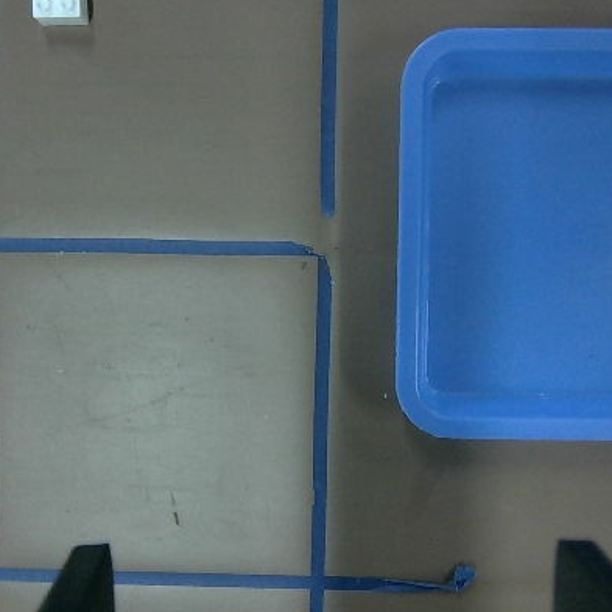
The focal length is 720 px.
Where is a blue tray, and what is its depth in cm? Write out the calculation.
Pixel: (586, 209)
Endpoints: (586, 30), (586, 438)
Size in the image = 438 − 30 = 408 px
Physical size ≈ 26.3 cm
Depth = focal length × physical size / size in the image = 720 × 26.3 / 408 = 46.4 cm
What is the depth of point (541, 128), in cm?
49.2
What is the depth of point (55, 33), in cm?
49.8
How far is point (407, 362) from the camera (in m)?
0.48
